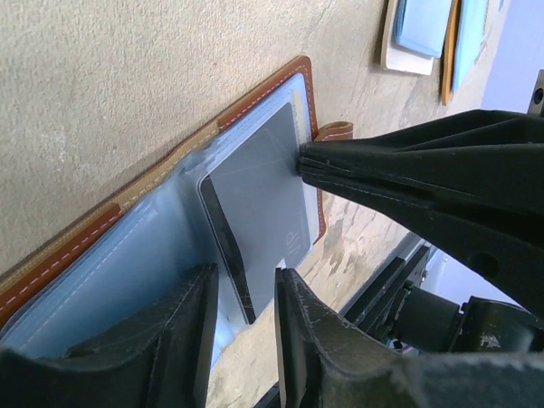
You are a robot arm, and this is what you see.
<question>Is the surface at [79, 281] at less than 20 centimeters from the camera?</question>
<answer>yep</answer>
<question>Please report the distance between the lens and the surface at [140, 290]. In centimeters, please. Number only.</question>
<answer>11.6</answer>
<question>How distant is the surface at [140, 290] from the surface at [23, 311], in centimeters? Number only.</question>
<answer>3.2</answer>
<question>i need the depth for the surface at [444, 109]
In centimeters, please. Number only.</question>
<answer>38.5</answer>
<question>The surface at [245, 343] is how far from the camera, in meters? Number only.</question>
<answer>0.203</answer>
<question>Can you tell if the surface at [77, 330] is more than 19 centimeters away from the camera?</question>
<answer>nope</answer>
